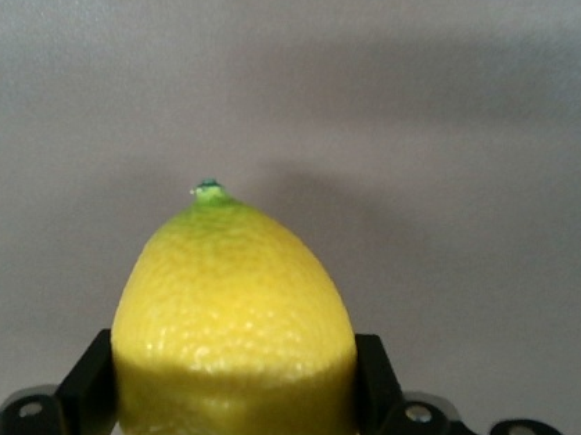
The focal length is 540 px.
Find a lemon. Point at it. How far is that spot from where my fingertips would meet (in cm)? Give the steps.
Where the fingertips would meet: pixel (239, 371), depth ≈ 16.4 cm
Lemon: pixel (233, 341), depth ≈ 11.3 cm
Forward = object depth - fingertip depth = 11.3 - 16.4 = -5.1 cm
Right of the fingertips ≈ 0.2 cm
Down from the fingertips ≈ -2.6 cm
Straight-line distance = √(forward² + right² + down²) = √((-5.1)² + 0.2² + (-2.6)²) = 5.7 cm
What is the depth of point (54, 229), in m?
0.21
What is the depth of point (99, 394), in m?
0.13
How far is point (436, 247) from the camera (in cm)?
20.5
